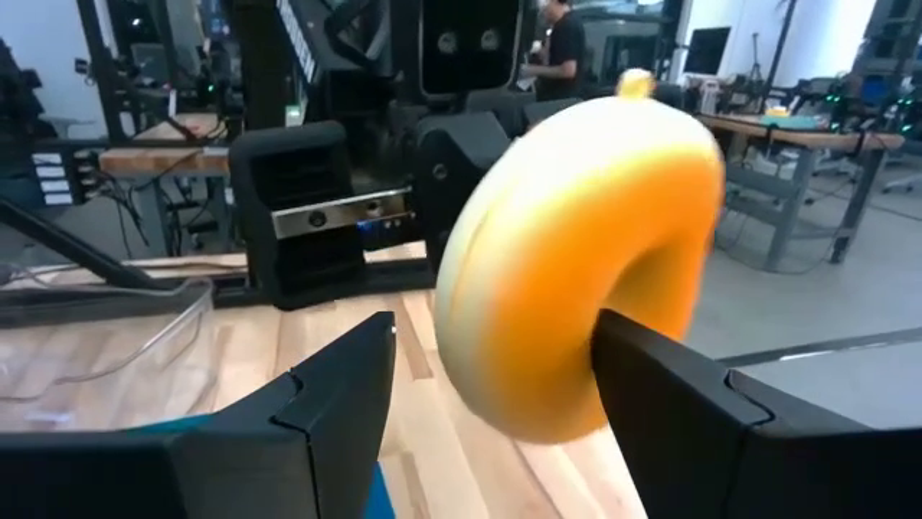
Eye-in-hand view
How far above or below the gripper's pointing line is the donut in the wrist camera image? up: 29 millimetres
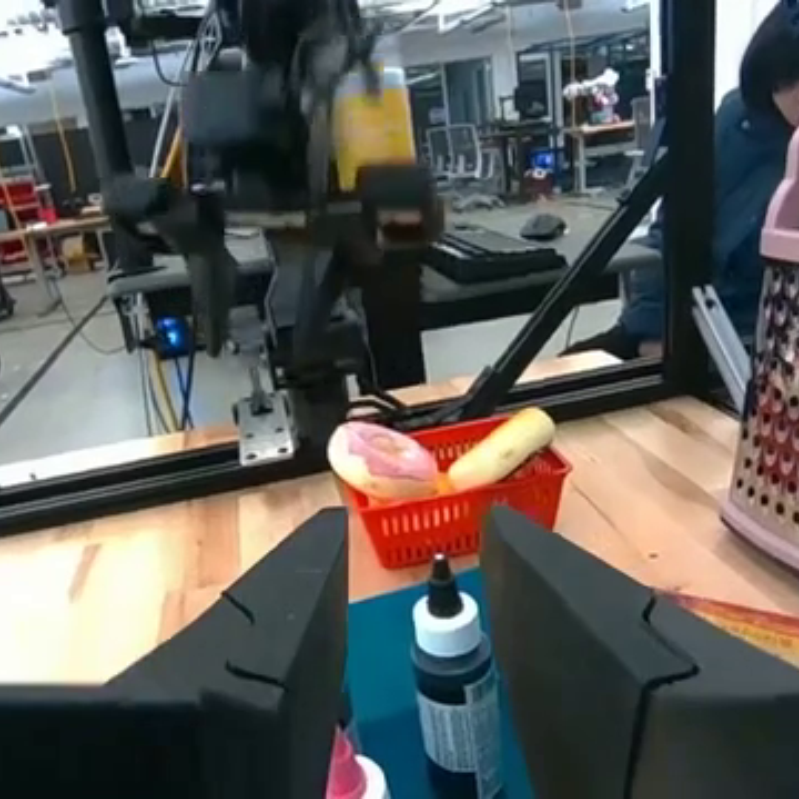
How far above or below the gripper's pointing line is the white label at (460,724) in the wrist camera image? down: 172 millimetres
